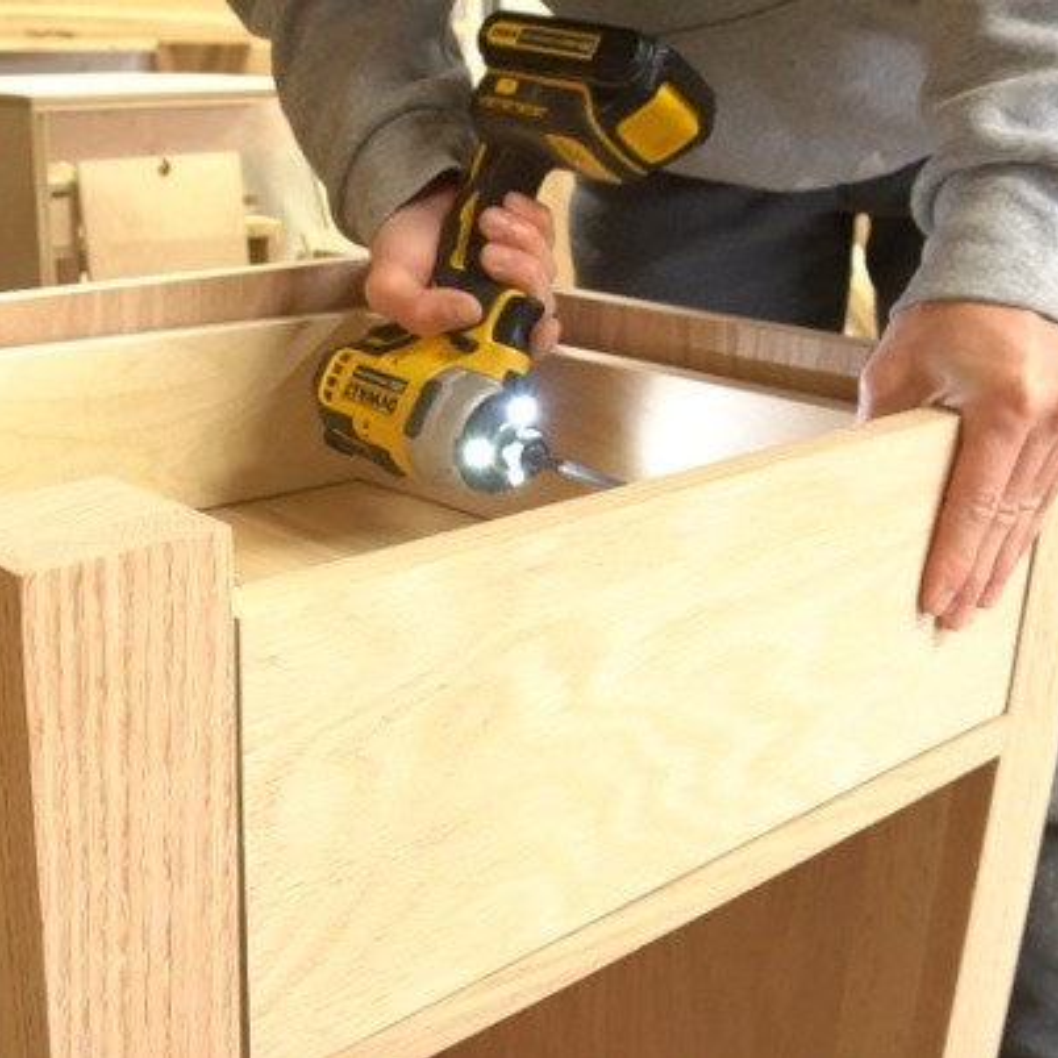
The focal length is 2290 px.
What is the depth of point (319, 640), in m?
0.632
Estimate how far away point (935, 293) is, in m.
0.808
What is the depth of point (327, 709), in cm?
64.0
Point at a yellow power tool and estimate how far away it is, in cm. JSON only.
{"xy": [514, 151], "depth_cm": 94.8}
